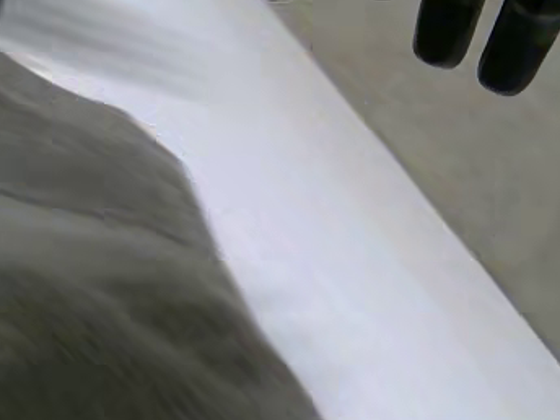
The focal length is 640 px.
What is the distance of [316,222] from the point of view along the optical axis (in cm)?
50.2

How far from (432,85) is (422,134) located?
5.3 cm

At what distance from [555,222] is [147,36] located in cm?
41.3

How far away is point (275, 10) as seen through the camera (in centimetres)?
84.3

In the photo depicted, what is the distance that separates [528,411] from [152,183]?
339 millimetres

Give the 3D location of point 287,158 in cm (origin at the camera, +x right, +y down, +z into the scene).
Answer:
(0.6, -4.3, 54.4)

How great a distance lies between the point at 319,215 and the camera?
513 mm

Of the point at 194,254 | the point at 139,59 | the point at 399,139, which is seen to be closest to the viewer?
the point at 194,254

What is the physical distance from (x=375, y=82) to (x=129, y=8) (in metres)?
0.314

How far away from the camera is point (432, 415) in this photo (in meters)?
0.427

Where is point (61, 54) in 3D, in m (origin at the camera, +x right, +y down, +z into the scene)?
(-0.155, -0.110, 0.449)

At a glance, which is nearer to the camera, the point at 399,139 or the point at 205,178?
the point at 205,178

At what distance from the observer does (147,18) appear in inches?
21.85

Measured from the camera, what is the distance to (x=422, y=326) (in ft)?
1.616

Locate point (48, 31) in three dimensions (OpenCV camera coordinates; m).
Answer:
(-0.167, -0.128, 0.458)

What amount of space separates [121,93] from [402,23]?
1.287 ft

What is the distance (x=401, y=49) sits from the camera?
730 millimetres

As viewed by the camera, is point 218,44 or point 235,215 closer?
point 235,215

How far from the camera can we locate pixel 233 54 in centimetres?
62.1

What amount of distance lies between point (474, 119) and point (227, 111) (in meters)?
0.283

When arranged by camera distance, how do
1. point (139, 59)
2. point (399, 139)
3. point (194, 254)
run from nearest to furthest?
point (194, 254), point (139, 59), point (399, 139)

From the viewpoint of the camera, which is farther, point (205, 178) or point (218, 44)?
point (218, 44)

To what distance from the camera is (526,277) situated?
63.3 cm
